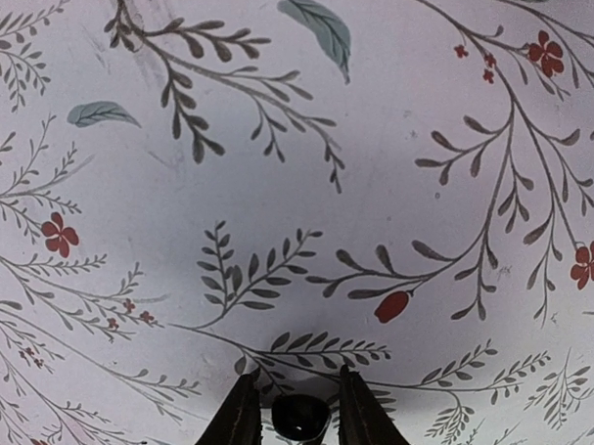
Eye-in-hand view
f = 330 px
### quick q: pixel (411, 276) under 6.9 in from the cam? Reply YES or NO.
YES.

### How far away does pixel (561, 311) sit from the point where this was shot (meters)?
0.093 m.

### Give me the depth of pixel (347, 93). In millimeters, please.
79 mm.

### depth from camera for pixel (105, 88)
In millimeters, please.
77 mm.

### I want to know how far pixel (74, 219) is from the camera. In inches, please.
3.3 in.

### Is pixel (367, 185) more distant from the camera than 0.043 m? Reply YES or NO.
YES.

